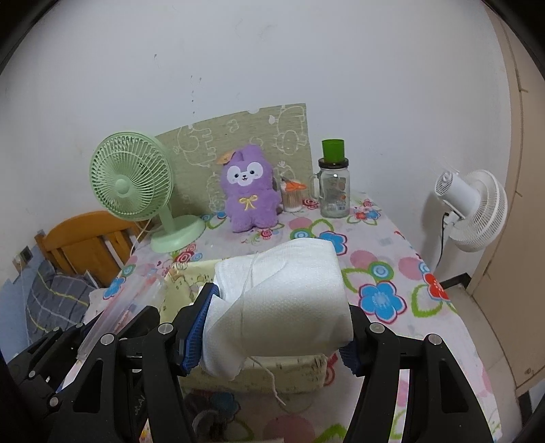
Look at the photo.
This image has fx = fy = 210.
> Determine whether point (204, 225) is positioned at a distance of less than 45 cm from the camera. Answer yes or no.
no
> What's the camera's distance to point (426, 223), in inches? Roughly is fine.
27 in
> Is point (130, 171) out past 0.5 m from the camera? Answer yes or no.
no
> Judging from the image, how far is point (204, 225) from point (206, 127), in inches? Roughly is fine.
11 in
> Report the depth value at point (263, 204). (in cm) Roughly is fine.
49 cm
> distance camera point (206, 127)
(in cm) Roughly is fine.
51 cm
